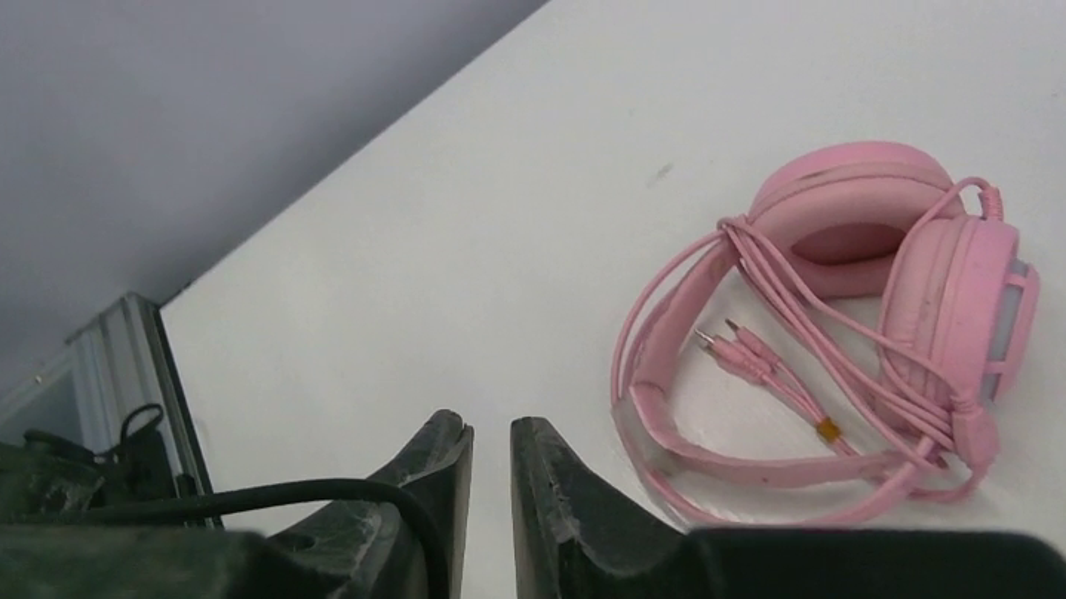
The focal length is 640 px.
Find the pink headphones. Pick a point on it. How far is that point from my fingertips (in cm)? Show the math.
Where the fingertips would meet: at (489, 431), depth ≈ 14.9 cm
Pink headphones: at (857, 229), depth ≈ 32.3 cm
Ahead = object depth − fingertip depth = 32.3 − 14.9 = 17.4 cm
Right of the fingertips ≈ 18.4 cm
Down from the fingertips ≈ -8.1 cm
Distance = √(ahead² + right² + down²) = √(17.4² + 18.4² + (-8.1)²) = 26.6 cm
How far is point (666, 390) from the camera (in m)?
0.395
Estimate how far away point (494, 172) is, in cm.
55.1
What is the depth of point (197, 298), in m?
0.631
